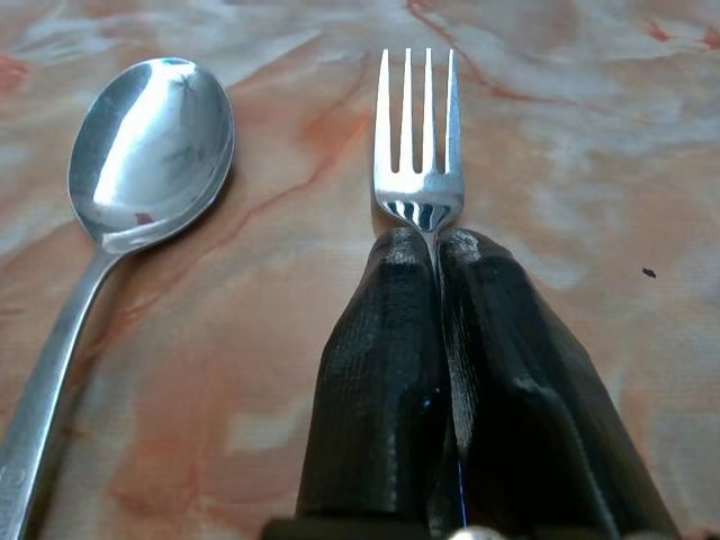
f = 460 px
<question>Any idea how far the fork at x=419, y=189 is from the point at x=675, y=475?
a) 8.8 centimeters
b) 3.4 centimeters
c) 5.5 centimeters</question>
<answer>a</answer>
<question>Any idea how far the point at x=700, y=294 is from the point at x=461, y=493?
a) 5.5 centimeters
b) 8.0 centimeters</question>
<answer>b</answer>
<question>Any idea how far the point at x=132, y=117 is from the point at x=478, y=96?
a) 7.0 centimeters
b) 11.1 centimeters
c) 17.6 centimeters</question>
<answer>b</answer>
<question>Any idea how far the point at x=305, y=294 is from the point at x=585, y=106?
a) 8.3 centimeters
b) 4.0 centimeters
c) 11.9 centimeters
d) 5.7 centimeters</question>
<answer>c</answer>
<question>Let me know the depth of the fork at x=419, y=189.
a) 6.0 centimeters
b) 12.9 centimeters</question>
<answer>b</answer>
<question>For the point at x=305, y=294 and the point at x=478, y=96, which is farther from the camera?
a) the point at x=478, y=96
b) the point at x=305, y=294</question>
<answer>a</answer>
